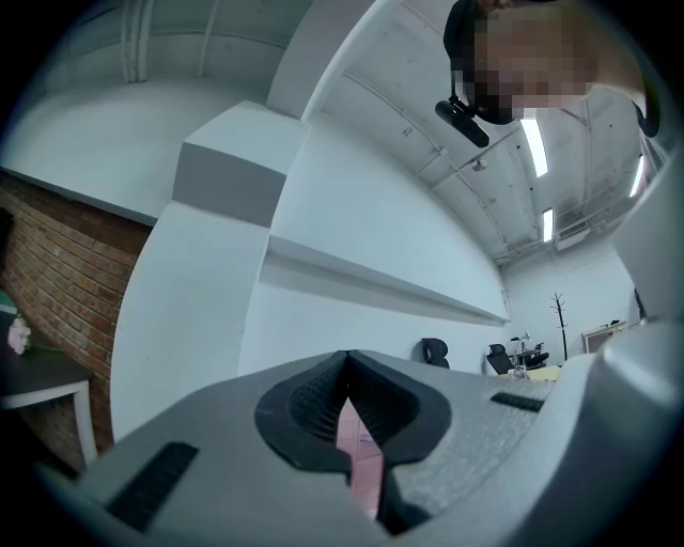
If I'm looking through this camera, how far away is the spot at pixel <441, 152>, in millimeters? 1429 mm
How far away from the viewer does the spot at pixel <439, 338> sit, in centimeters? 122.7 cm
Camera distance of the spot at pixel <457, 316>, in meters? 1.546 m
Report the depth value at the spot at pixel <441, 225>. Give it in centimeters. 169.1 cm
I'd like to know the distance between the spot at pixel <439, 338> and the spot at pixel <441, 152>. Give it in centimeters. 199.1 cm
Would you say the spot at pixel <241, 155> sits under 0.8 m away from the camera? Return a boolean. True
